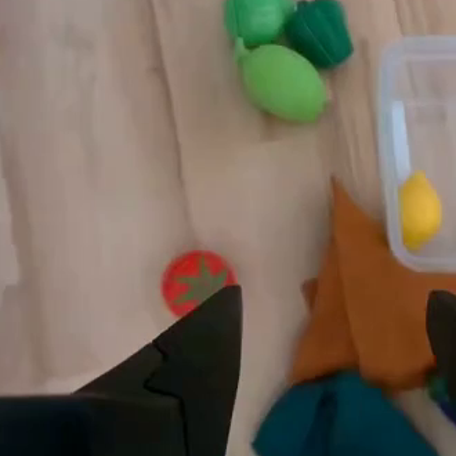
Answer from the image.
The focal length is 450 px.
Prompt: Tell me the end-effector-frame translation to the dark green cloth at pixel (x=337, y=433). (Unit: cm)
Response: Shift 2.4cm right, 19.5cm down and 15.7cm forward.

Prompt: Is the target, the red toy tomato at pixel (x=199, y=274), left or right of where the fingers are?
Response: Left for the red toy tomato at pixel (x=199, y=274).

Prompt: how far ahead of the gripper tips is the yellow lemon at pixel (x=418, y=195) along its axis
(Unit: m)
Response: 0.236m from the fingertips.

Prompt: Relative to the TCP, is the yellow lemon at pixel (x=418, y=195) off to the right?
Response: yes

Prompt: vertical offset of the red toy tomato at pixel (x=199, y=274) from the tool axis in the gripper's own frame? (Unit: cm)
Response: The gripper should go 8.4cm down.

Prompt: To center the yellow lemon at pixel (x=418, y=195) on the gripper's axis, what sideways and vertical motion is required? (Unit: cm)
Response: You'd move 8.7cm right and 3.9cm down.

